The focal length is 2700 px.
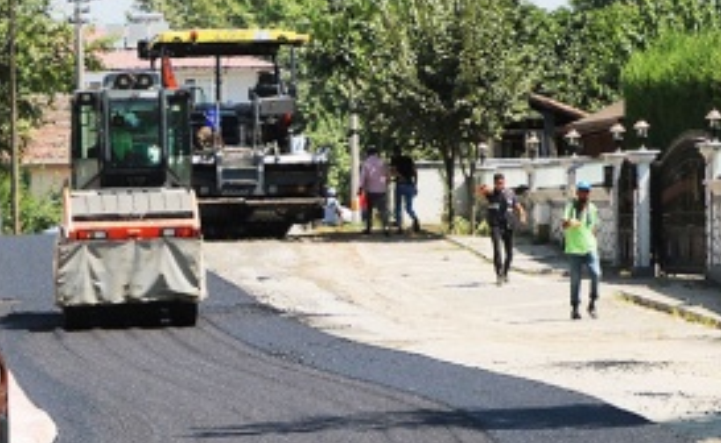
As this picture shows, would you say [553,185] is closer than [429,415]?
No

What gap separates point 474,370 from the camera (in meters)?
28.6

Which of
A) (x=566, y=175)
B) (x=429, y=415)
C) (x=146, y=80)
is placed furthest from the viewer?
(x=566, y=175)

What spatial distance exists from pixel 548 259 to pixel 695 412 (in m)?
25.4

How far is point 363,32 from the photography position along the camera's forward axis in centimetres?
6891

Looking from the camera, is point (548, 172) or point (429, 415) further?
point (548, 172)

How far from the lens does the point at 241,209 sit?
5300cm

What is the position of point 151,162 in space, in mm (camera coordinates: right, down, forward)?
(-3128, -893, 40444)

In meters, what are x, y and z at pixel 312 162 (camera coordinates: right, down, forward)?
(-0.92, -1.15, 52.53)

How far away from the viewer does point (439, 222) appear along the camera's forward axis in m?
63.2

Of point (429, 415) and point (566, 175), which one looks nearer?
point (429, 415)

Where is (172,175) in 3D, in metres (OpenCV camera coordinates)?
(-2.83, -0.70, 40.68)

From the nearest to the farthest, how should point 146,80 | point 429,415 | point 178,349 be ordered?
point 429,415 < point 178,349 < point 146,80

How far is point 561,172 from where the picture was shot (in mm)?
52869

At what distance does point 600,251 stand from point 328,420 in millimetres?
24489

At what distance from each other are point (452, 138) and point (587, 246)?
862 inches

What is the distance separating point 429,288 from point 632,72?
22.7 meters

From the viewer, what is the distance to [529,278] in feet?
145

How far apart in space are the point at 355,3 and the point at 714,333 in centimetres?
3605

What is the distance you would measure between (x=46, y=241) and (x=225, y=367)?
25.9 metres

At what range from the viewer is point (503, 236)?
140 feet

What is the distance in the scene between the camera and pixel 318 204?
175 feet

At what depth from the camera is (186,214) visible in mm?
35779
